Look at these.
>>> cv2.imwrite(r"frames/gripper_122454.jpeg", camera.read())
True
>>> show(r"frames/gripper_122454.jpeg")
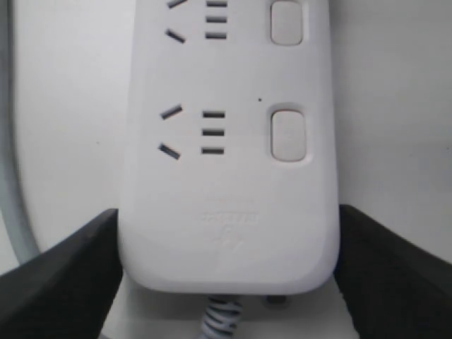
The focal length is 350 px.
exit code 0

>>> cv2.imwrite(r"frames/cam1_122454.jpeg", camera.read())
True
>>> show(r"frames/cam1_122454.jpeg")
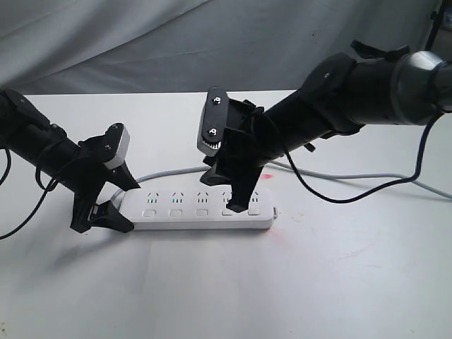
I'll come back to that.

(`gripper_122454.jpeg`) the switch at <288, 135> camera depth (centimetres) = 11.2
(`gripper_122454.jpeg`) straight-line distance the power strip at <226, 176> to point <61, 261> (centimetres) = 5.0
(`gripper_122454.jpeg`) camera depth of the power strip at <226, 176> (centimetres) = 10.7
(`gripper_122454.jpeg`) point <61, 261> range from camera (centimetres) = 8.3
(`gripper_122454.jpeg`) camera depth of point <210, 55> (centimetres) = 11.9
